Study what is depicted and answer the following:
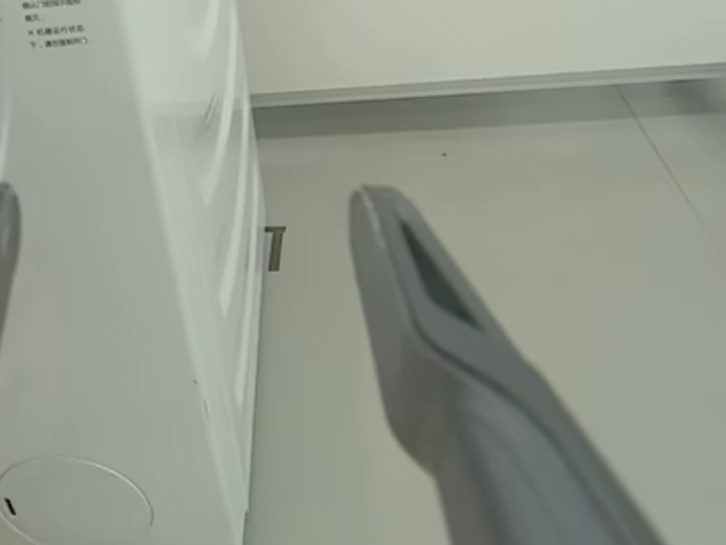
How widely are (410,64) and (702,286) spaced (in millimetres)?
391

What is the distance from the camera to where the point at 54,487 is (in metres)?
0.549

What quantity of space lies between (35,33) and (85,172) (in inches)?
2.99

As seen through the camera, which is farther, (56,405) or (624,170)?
(624,170)

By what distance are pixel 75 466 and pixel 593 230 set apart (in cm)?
60.6

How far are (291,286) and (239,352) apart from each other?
0.802ft

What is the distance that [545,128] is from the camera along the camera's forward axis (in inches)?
43.88

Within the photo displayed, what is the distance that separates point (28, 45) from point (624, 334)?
608mm

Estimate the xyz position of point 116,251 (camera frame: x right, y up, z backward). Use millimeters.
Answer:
(-130, 11, -435)

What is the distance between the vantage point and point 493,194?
100.3 centimetres

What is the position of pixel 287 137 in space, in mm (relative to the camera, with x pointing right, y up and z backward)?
(-101, 182, -1131)

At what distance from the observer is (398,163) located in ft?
3.499

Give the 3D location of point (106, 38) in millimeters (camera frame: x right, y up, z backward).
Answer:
(-115, 107, -363)

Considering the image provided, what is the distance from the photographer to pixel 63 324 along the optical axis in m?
0.463

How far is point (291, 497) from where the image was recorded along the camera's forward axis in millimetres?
674

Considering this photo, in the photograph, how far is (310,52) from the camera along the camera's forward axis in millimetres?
1008

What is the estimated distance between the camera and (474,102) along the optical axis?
1.186 metres

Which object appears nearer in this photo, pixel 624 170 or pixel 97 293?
pixel 97 293

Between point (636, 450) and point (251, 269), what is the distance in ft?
1.085

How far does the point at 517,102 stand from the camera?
1178 millimetres
